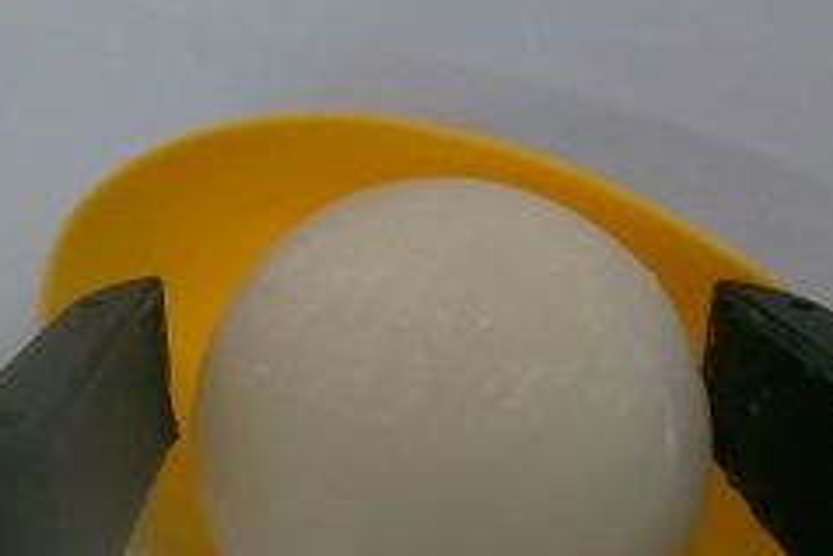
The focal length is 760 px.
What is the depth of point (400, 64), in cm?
17.2
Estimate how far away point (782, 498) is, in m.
0.079
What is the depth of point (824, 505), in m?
0.073
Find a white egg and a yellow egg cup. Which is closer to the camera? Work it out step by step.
White egg: at (453, 410), depth ≈ 7.2 cm
Yellow egg cup: at (183, 215), depth ≈ 11.1 cm
Compare the depths: 7.2 < 11.1
Closer: white egg
